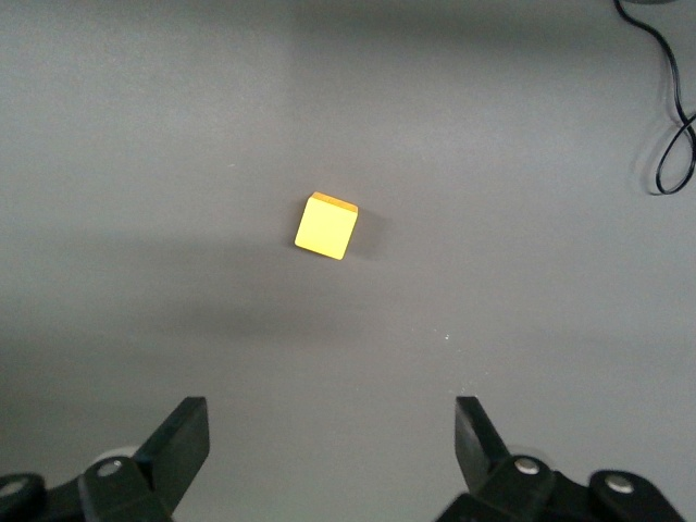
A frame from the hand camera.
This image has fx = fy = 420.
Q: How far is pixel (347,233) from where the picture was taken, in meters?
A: 0.416 meters
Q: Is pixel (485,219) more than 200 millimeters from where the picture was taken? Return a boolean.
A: true
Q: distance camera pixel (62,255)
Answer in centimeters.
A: 47.7 centimeters
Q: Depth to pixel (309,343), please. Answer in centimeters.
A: 50.0 centimeters
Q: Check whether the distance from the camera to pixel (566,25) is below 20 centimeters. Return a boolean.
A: false
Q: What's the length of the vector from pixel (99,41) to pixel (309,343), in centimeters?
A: 38.6 centimeters
